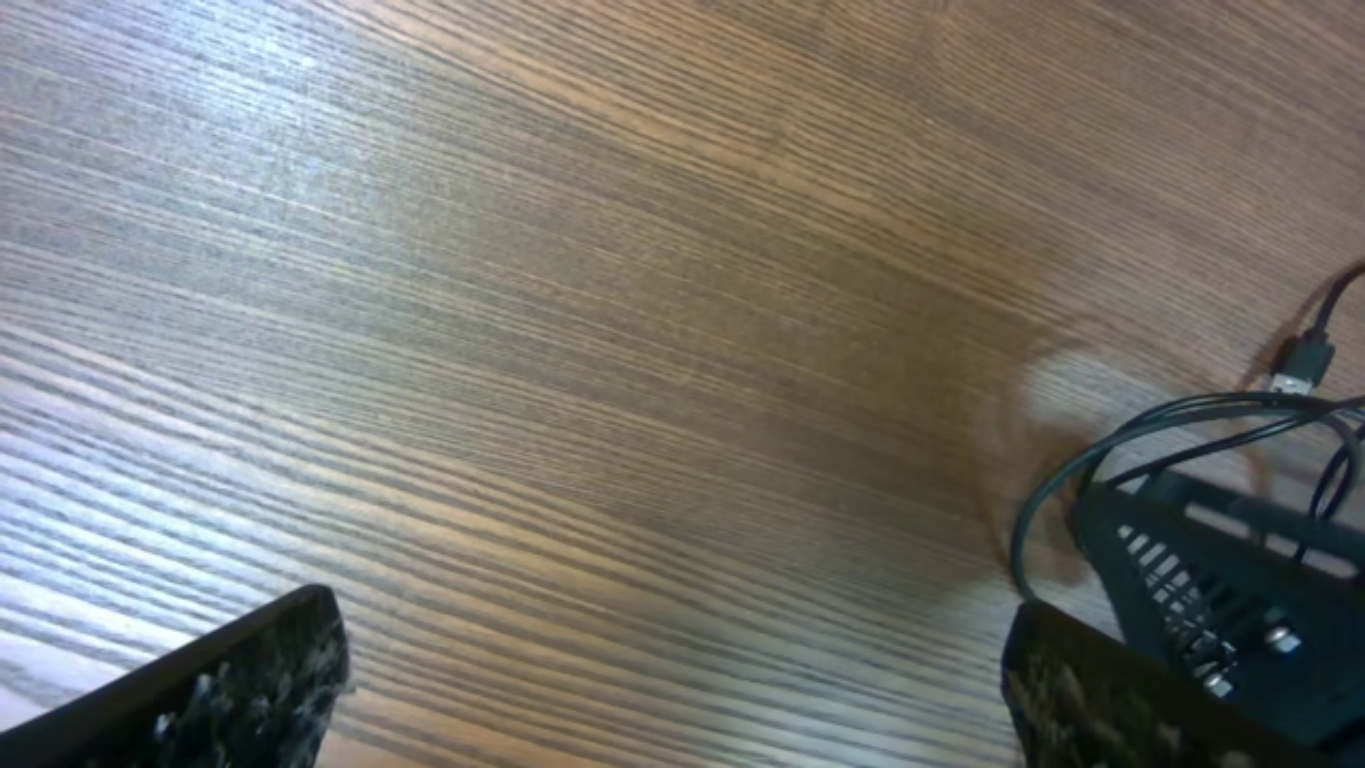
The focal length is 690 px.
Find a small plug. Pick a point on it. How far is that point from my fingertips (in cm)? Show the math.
Where the fingertips would meet: pixel (677, 631), depth ~ 9.5 cm
Small plug: pixel (1306, 353), depth ~ 27.8 cm
Ahead = object depth - fingertip depth = 27.8 - 9.5 = 18.3 cm
Right of the fingertips ~ 25.4 cm
Down from the fingertips ~ -4.7 cm
Distance = sqrt(ahead**2 + right**2 + down**2) = sqrt(18.3**2 + 25.4**2 + (-4.7)**2) = 31.7 cm
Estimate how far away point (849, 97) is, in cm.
23.4
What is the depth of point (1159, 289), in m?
0.27
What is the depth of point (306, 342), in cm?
22.0
